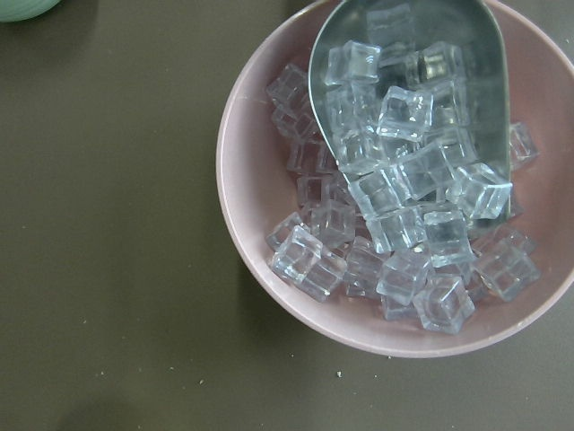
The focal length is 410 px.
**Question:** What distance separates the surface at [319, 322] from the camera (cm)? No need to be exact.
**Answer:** The surface at [319, 322] lies at roughly 21 cm from the camera.

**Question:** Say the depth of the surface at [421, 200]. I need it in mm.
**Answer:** Seen from the camera, the surface at [421, 200] lies at a depth of 227 mm.

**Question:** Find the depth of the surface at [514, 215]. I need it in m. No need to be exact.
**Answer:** Seen from the camera, the surface at [514, 215] lies at a depth of 0.26 m.

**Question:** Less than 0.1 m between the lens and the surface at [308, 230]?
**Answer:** no

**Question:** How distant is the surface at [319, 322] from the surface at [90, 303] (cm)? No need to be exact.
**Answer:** The real-world distance between the surface at [90, 303] and the surface at [319, 322] is approximately 19 cm.

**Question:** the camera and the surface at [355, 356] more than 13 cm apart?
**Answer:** yes

